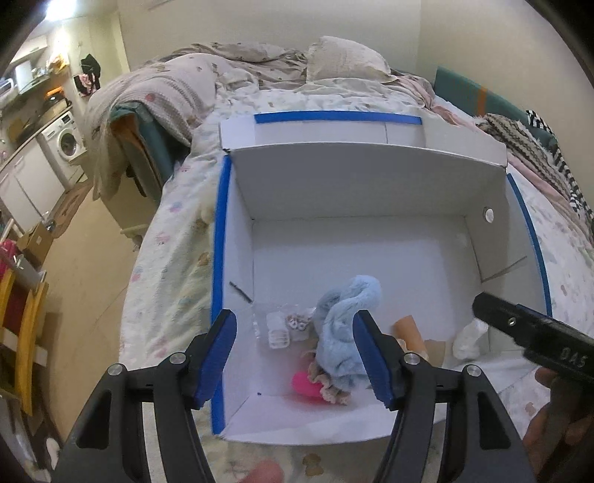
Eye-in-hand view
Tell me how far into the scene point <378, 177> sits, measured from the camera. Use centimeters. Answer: 22.2
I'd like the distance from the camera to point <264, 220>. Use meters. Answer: 0.296
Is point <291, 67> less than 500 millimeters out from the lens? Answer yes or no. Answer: No
